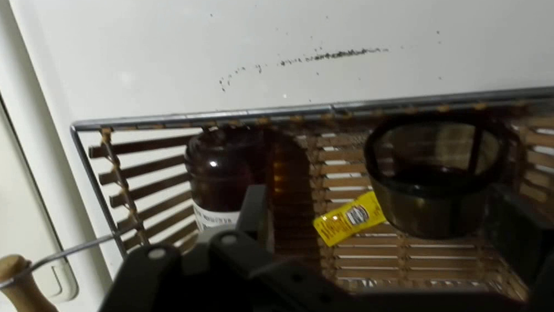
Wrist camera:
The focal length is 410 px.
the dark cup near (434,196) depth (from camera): 24.8 centimetres
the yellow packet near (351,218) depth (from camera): 38.1 centimetres
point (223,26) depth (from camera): 30.8 centimetres
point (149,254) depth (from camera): 10.8 centimetres
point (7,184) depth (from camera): 43.3 centimetres
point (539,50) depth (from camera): 26.4 centimetres
